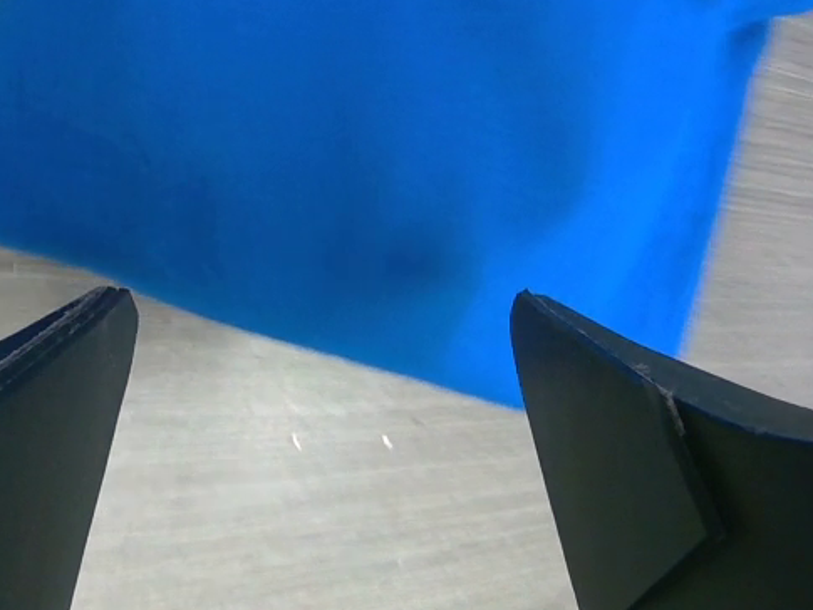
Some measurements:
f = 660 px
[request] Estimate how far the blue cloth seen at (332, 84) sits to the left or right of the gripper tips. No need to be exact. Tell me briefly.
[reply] Probably 3 mm right.
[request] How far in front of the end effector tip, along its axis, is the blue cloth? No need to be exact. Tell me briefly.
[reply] Approx. 70 mm.
